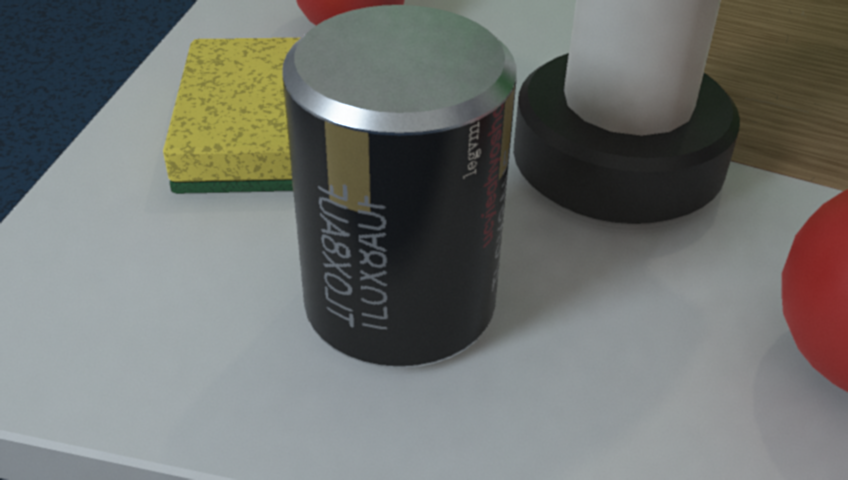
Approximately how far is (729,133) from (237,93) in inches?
8.64

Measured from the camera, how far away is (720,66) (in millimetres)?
507

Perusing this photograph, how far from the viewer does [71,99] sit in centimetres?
199.2

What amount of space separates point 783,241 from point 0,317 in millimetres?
317

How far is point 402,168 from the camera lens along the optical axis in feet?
0.918

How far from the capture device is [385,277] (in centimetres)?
30.9

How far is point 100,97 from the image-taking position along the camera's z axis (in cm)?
199.9

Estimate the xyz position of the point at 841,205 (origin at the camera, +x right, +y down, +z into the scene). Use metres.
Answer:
(0.140, -0.012, 0.317)

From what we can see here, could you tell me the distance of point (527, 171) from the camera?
41.9 cm

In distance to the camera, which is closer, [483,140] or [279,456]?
[483,140]

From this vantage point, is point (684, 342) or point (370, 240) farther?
point (684, 342)

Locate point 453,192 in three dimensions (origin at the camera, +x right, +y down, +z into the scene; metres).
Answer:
(0.009, -0.015, 0.291)

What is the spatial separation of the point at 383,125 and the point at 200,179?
165 mm

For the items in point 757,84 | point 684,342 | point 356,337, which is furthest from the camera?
point 757,84

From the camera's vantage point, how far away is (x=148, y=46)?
85.13 inches

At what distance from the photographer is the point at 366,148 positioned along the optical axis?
0.276 metres

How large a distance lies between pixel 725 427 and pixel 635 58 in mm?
146

